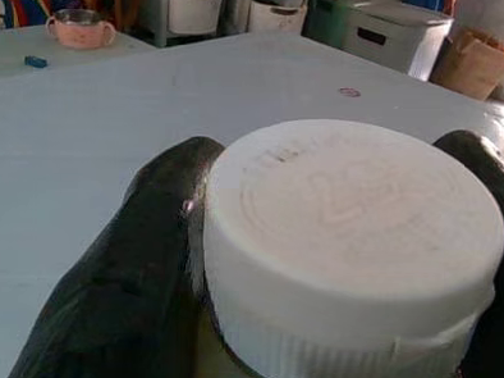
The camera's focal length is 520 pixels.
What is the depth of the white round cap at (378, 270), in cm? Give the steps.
Physical size ≈ 3.5 cm
Opposite edges: (204, 232), (492, 295)
Size in the image = sqrt((492 - 204)^2 + (295 - 232)^2) = 295 px
Depth = focal length * physical size / size in the image = 520 * 3.5 / 295 = 6.2 cm
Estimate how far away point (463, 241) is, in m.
0.06
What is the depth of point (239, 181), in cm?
6.7
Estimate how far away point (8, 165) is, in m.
0.32
